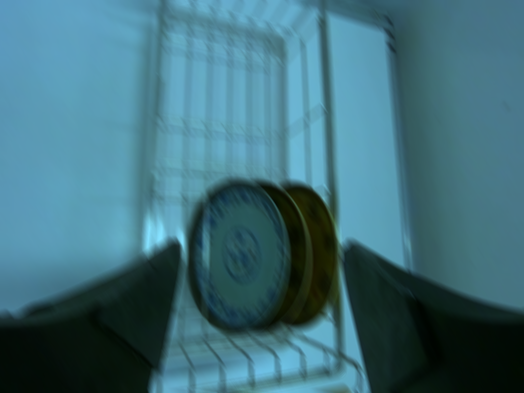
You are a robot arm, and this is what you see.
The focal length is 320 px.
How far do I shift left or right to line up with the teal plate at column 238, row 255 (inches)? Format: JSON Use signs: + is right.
{"right_in": -1.0}

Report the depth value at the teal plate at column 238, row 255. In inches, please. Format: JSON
{"result_in": 12.9}

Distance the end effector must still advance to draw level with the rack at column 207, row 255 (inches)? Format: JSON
{"result_in": 3.9}

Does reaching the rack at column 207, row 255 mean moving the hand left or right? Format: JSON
{"result": "left"}

